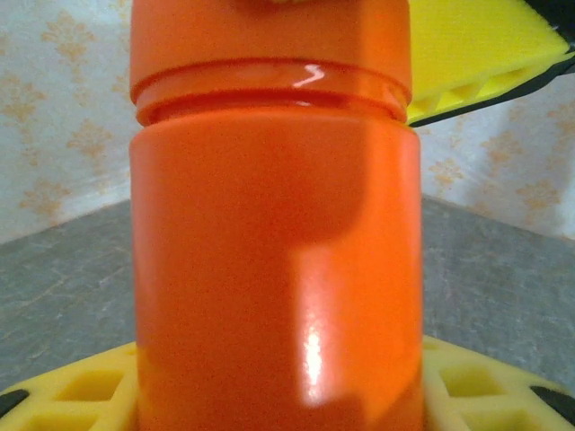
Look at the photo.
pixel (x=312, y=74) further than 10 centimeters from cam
No
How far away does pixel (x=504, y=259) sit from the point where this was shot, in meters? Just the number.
0.450
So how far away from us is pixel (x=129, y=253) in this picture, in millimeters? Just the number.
417
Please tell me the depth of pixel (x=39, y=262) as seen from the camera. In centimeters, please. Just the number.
39.1
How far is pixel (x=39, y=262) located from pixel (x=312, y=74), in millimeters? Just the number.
446
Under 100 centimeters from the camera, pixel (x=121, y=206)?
Yes
